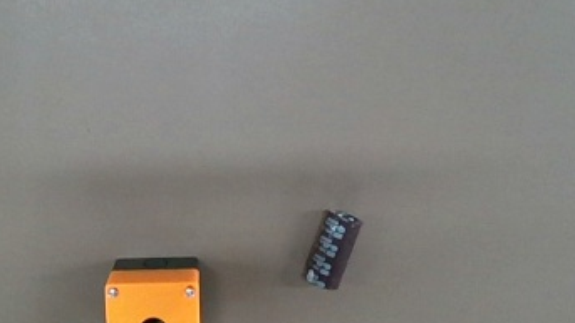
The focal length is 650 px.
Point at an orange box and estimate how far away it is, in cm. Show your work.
Pixel: (151, 292)
Opposite edges: (107, 318), (200, 316)
Apparent size = sqrt((200 - 107)**2 + (318 - 316)**2) = 93 px
Physical size ~ 7.2 cm
Distance from the camera = focal length * physical size / apparent size = 650 * 7.2 / 93 = 50.3 cm
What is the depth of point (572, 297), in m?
0.577
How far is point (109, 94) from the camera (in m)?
0.525
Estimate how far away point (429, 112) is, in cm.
53.8
